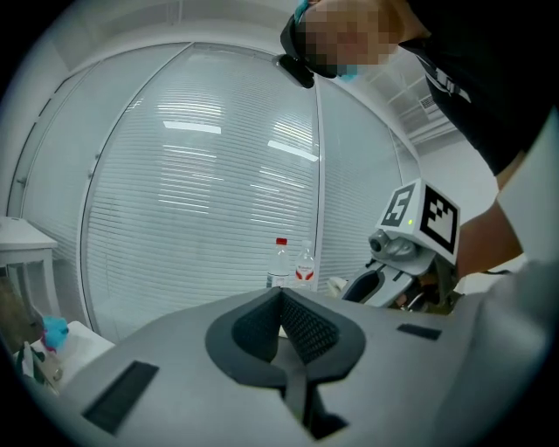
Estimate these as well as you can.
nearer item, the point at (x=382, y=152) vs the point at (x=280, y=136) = the point at (x=280, y=136)
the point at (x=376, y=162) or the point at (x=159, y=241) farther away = the point at (x=376, y=162)
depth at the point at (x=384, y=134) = 110.9 centimeters
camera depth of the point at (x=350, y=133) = 85.2 centimeters
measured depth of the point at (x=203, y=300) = 44.9 centimeters
